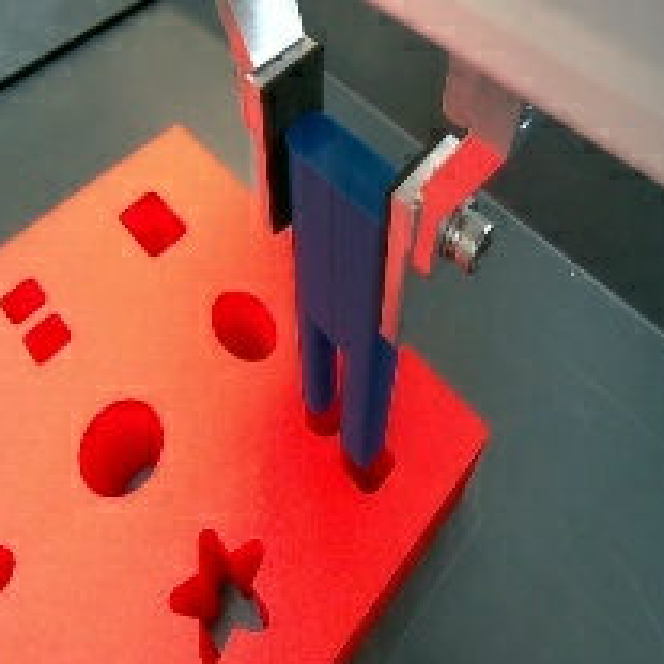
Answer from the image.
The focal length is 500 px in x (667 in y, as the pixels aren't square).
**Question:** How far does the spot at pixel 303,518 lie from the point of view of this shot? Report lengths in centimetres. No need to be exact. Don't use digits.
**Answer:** Twenty centimetres

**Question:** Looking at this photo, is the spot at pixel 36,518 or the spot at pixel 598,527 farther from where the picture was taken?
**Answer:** The spot at pixel 598,527

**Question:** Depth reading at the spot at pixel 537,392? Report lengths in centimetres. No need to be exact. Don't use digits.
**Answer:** Twenty-nine centimetres

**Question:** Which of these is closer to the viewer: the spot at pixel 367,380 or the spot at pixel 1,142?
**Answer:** The spot at pixel 367,380

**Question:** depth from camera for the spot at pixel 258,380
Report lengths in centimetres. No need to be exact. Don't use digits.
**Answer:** Twenty-three centimetres

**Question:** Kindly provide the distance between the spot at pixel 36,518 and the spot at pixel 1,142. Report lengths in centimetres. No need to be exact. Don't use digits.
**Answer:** Twenty-eight centimetres

